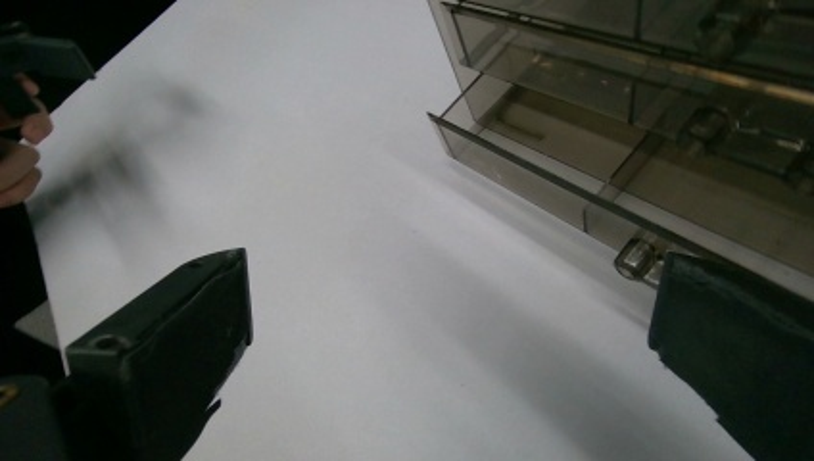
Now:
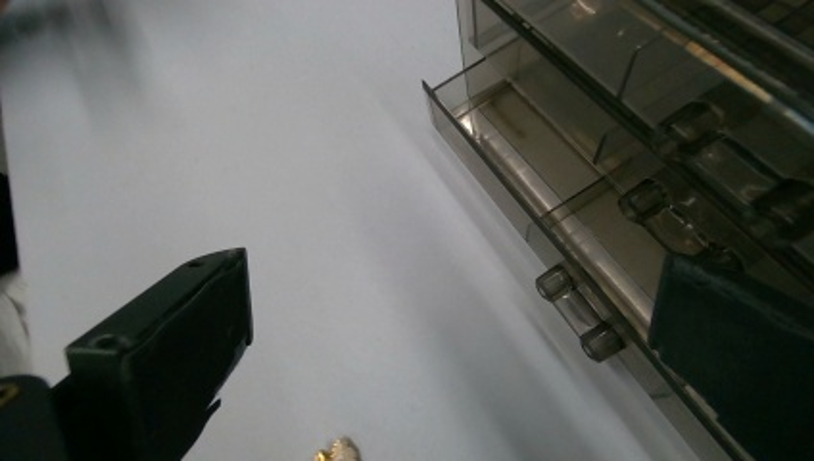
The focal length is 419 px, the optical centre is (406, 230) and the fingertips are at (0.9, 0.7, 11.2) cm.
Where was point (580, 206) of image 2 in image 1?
[626, 182]
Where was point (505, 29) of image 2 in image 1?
[499, 35]
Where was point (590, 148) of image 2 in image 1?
[621, 110]
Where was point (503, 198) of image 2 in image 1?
[547, 194]
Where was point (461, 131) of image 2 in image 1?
[481, 147]
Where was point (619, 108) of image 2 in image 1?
[642, 47]
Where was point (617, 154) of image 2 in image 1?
[651, 107]
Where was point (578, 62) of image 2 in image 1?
[584, 22]
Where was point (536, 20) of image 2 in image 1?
[535, 7]
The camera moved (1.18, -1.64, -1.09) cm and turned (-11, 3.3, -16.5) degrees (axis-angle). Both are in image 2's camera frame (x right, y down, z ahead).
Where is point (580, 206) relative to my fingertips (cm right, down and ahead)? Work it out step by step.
In image 1: (626, 182)
Lens distortion: small
Without the rotation = (626, 182) rotated by (11, -3.3, 16.5) degrees = (617, 164)
Disparity in y = 164 - 206 = -42 px
Pixels from centre = 164 - 230 = -66 px
Depth = (focal length * move down - pixels from centre * move ahead) / disparity = (419 * (-1.64) - (-66) * (-1.09)) / (-42) = (-687.16 - 71.94) / (-42) = -759.1 / (-42) = 18.1 cm
Right of the camera = (x - centre x) * depth / focal length = (580 - 406) * 18.1 / 419 = 7.5 cm
Down from the camera = (y - centre y) * depth / focal length = (206 - 230) * 18.1 / 419 = -1.0 cm
From the fingertips = (right, down, depth) - fingertips = (7.5, -1.0, 18.1) - (0.9, 0.7, 11.2) = (6.6, -1.7, 6.9) cm
Between the fingers? no
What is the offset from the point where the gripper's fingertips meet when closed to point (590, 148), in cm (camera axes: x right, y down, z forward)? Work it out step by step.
In image 1: (621, 110)
Lens distortion: small
Without the rotation = (621, 110) rotated by (11, -3.3, 16.5) degrees = (641, 90)
Disparity in y = 90 - 148 = -58 px
Pixels from centre = 90 - 230 = -140 px
Depth = (focal length * move down - pixels from centre * move ahead) / disparity = (419 * (-1.64) - (-140) * (-1.09)) / (-58) = (-687.16 - 152.6) / (-58) = -839.76 / (-58) = 14.5 cm
Right of the camera = (x - centre x) * depth / focal length = (590 - 406) * 14.5 / 419 = 6.4 cm
Down from the camera = (y - centre y) * depth / focal length = (148 - 230) * 14.5 / 419 = -2.8 cm
From the fingertips = (right, down, depth) - fingertips = (6.4, -2.8, 14.5) - (0.9, 0.7, 11.2) = (5.5, -3.5, 3.3) cm
Between the fingers? no
